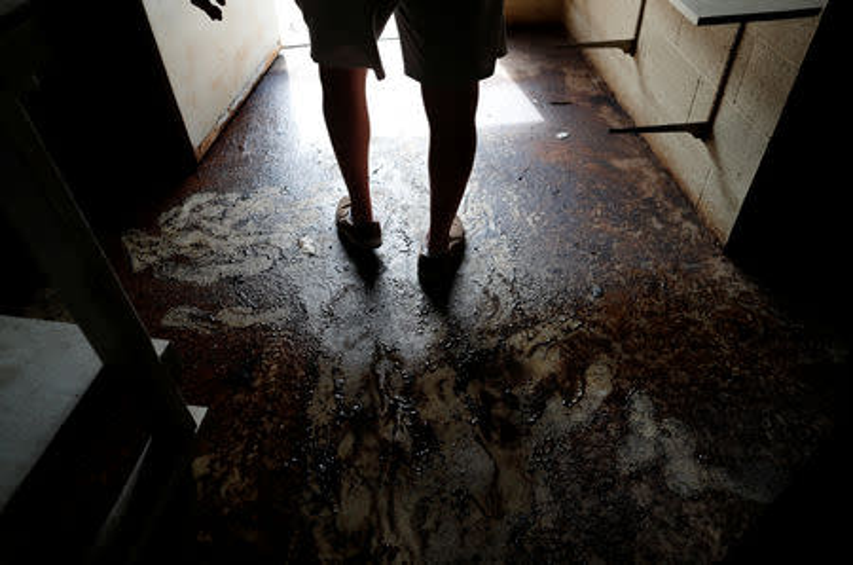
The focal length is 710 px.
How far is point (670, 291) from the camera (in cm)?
162.9
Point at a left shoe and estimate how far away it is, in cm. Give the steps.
Location: (357, 230)
Endpoints: (338, 209), (376, 247)
Size in the image = √((376 - 338)² + (247 - 209)²) = 54 px
Physical size ≈ 13.3 cm
Depth = focal length × physical size / size in the image = 710 × 13.3 / 54 = 174.9 cm
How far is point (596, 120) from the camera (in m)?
2.21
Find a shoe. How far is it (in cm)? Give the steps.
Location: (442, 262)
Endpoints: (425, 287), (461, 222)
Size in the image = √((461 - 425)² + (287 - 222)²) = 74 px
Physical size ≈ 17.6 cm
Depth = focal length × physical size / size in the image = 710 × 17.6 / 74 = 168.9 cm
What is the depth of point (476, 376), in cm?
147.0
